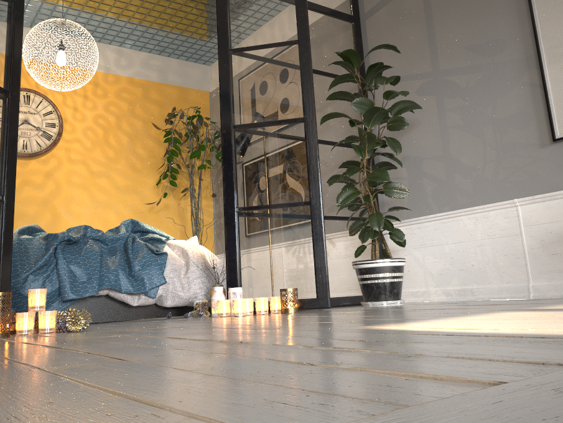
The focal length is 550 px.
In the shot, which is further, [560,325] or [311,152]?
[311,152]

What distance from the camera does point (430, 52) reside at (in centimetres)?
400

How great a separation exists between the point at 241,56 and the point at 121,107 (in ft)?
9.21

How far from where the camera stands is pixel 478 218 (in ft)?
12.0

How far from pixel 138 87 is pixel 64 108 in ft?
2.94

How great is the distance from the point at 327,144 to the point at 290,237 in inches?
39.9

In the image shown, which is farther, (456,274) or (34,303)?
(456,274)

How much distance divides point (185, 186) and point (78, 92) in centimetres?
156

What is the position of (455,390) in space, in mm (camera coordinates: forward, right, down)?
(619, 189, 194)

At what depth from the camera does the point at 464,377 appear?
2.22ft

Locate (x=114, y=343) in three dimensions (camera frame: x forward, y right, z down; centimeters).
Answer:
(160, -48, 37)

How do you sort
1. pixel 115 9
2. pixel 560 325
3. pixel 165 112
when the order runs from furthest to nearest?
pixel 165 112
pixel 115 9
pixel 560 325

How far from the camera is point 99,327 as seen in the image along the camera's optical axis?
2.88m

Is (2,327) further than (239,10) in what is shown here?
No

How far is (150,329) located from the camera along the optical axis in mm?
2307

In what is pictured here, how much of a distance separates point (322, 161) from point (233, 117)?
823mm

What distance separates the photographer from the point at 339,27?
448cm

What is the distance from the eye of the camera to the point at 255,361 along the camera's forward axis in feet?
3.25

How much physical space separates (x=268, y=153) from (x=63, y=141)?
3016 mm

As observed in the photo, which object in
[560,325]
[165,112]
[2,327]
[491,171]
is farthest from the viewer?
[165,112]

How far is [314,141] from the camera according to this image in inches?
139

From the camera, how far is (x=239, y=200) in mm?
3577

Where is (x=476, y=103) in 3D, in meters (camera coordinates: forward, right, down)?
(3.68, 1.31, -0.73)
